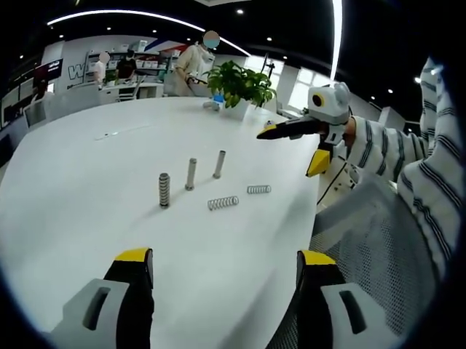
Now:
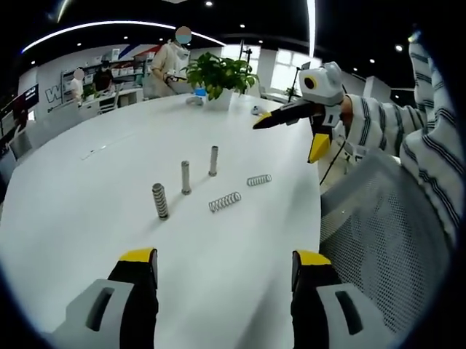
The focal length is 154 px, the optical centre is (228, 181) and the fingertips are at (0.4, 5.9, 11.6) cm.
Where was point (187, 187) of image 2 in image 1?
[191, 184]
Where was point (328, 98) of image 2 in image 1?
[333, 117]
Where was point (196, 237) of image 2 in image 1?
[191, 230]
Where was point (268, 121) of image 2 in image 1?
[272, 133]
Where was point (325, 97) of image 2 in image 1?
[330, 116]
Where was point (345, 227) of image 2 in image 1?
[334, 248]
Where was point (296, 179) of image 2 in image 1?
[295, 195]
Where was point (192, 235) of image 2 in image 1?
[188, 228]
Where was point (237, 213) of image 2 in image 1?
[233, 215]
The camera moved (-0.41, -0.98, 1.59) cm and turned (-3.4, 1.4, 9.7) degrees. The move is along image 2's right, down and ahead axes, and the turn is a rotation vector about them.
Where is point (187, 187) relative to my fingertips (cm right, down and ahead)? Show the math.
Match in image 1: (191, 184)
Lens distortion: small
Without the rotation = (191, 184) rotated by (3.4, -1.4, -9.7) degrees = (187, 181)
Parallax in y = 181 - 187 = -6 px, too small to triangulate
Depth ≈ 24.4 cm
Right of the camera ≈ -6.7 cm
Down from the camera ≈ 1.0 cm
Offset = (right, down, depth) - fingertips = (-6.7, 1.0, 24.4) - (0.4, 5.9, 11.6) = (-7.1, -4.9, 12.8) cm
Between the fingers? no
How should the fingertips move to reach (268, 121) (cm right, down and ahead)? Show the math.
Match in image 1: (272, 133)
Lens distortion: small
Without the rotation = (272, 133) rotated by (3.4, -1.4, -9.7) degrees = (259, 117)
Parallax in x = 259 - 268 = -9 px, too small to triangulate
Depth ≈ 27.9 cm
Right of the camera ≈ 7.7 cm
Down from the camera ≈ -11.7 cm
Offset = (right, down, depth) - fingertips = (7.7, -11.7, 27.9) - (0.4, 5.9, 11.6) = (7.3, -17.6, 16.3) cm
Between the fingers? no
